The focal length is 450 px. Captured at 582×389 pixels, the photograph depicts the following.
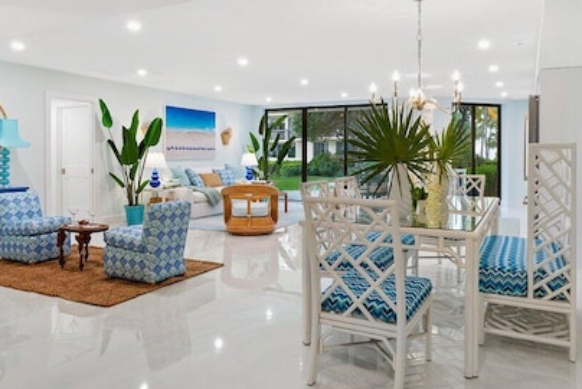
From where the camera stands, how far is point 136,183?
824 cm

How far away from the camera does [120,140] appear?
26.3 feet

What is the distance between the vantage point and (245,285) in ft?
13.7

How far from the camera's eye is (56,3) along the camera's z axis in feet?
9.66

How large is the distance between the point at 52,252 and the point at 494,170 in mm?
8278

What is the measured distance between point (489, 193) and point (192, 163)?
6.37 m

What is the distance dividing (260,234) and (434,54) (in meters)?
3.48

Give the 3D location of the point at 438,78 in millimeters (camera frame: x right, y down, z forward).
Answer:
(2349, -1846, 6980)

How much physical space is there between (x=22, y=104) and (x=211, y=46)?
3100 mm

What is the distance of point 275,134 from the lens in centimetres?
1137

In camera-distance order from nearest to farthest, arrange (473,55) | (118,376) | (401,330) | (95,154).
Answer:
1. (401,330)
2. (118,376)
3. (473,55)
4. (95,154)

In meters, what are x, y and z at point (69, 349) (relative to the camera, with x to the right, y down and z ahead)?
(-1.34, 0.93, 2.89)

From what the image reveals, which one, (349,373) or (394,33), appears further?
(394,33)

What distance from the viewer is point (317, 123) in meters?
10.9

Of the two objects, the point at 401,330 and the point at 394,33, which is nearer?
the point at 401,330

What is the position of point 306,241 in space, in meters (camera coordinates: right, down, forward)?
(0.08, 0.24, 2.38)

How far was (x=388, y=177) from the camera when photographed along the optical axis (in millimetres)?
2917

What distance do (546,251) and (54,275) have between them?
4230 mm

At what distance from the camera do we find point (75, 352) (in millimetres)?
2843

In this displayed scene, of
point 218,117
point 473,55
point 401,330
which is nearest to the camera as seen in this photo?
point 401,330

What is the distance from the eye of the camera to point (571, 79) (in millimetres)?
4561

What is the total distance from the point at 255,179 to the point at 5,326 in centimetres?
630

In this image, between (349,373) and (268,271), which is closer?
(349,373)
